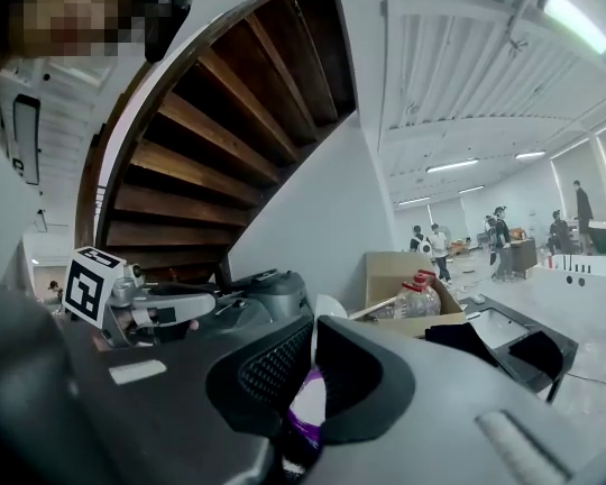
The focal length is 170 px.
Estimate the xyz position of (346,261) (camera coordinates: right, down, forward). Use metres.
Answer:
(0.387, 0.169, 1.492)

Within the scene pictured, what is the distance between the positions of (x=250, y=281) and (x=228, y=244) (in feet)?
2.598

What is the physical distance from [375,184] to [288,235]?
94.0 centimetres

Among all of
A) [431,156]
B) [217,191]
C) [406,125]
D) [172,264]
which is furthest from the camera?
[431,156]

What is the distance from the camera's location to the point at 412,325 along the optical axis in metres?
0.650

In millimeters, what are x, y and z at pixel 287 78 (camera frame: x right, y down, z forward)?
(-117, -1010, 789)

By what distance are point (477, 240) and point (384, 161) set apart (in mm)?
4530

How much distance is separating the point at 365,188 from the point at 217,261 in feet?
5.687

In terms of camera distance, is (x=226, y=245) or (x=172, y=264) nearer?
(x=172, y=264)

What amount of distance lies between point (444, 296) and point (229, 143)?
1.663 m

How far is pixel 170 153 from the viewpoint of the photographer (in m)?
0.764

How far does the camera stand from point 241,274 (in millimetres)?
1853

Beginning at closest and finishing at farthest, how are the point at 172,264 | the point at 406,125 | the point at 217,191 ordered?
the point at 217,191 → the point at 172,264 → the point at 406,125

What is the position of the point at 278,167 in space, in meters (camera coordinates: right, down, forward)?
(-0.246, -0.730, 1.577)

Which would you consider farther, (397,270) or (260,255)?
(260,255)

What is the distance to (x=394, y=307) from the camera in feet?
2.892

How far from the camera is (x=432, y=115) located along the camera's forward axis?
56.59 inches

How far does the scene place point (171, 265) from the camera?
131.3 centimetres

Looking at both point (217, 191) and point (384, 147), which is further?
point (384, 147)

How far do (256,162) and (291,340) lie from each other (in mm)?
1376

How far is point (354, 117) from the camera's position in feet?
4.538

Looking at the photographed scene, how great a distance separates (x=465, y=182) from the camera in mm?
3514

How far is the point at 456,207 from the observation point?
409.4cm
